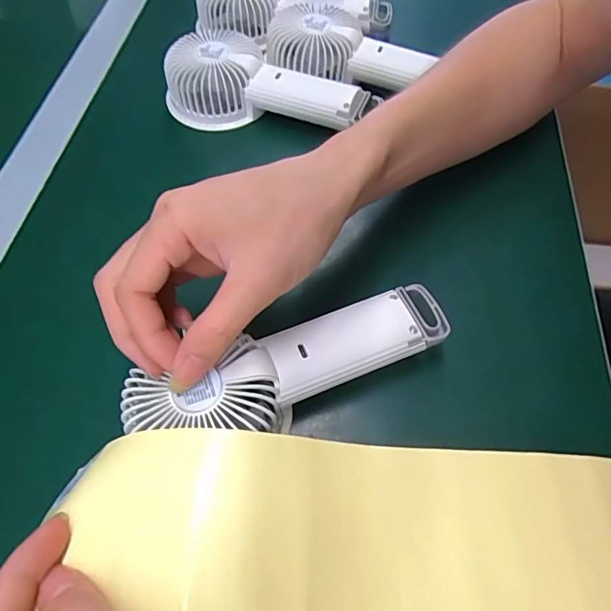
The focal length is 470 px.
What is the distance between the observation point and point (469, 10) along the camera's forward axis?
1.46 metres

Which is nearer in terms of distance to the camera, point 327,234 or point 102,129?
point 327,234

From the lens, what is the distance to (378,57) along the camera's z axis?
15.28 inches

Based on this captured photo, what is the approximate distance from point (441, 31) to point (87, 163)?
1464mm

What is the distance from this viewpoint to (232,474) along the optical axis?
0.21m

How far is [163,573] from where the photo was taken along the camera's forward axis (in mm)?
184

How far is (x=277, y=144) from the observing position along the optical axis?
1.260 ft

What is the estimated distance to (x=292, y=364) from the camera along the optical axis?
0.24m

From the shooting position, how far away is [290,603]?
0.19 metres

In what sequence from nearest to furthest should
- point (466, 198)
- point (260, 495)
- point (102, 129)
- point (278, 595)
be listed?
point (278, 595)
point (260, 495)
point (466, 198)
point (102, 129)

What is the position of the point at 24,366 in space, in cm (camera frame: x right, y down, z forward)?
(-17.0, 3.7, 28.3)

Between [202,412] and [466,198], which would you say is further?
[466,198]

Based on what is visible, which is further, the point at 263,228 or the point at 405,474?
the point at 405,474

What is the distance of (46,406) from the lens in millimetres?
272

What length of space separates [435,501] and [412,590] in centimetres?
4.0

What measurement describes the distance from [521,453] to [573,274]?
0.433ft

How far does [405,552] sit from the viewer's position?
20.9 centimetres

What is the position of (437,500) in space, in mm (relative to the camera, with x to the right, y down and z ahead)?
(63, 94, 224)

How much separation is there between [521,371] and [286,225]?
0.17 meters

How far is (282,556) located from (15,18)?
1484 millimetres

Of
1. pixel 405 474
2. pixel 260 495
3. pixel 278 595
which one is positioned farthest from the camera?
pixel 405 474

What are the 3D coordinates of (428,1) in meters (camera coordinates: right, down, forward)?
(0.355, -0.875, 1.344)

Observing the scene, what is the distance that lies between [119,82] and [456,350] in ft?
1.25
